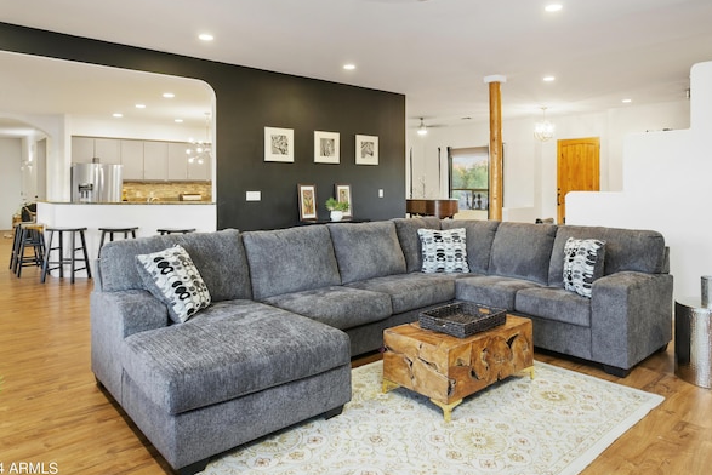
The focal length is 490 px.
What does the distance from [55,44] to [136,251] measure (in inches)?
116

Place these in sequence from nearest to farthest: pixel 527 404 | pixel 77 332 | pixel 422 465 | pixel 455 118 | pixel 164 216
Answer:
pixel 422 465 < pixel 527 404 < pixel 77 332 < pixel 164 216 < pixel 455 118

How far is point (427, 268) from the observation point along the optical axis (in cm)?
438

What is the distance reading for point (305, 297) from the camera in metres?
3.35

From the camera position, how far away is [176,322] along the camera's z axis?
270 centimetres

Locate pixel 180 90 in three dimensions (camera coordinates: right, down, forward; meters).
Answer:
(-2.37, -1.99, 6.65)

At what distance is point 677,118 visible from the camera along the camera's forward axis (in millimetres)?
8480

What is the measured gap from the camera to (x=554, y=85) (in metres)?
7.05

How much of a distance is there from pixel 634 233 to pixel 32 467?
12.6 ft

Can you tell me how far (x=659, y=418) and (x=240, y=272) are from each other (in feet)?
8.45

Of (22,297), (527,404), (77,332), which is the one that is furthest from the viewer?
(22,297)

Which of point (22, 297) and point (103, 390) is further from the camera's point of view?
point (22, 297)

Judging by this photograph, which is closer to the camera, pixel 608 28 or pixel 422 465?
pixel 422 465

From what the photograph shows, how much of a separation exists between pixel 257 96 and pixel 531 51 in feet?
10.5

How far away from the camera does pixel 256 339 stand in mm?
2335

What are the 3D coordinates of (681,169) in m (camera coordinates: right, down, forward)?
(3.06, -0.64, 4.62)

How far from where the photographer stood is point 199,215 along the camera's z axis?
6.52m

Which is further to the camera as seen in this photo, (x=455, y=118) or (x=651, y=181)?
(x=455, y=118)

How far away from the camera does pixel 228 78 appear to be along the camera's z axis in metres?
5.77

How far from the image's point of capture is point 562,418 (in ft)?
8.35

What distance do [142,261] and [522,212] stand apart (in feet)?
25.7

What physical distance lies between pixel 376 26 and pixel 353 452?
11.8 ft

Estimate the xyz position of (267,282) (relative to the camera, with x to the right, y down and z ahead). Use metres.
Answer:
(-0.62, 0.32, 3.47)
